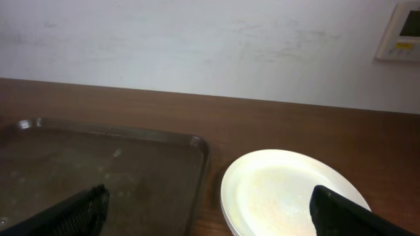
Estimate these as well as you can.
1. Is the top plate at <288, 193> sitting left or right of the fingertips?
Should be right.
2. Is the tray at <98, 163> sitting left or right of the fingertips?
Should be left.
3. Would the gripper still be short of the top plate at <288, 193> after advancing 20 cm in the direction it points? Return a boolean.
false
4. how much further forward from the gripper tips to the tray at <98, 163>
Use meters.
0.216 m more.
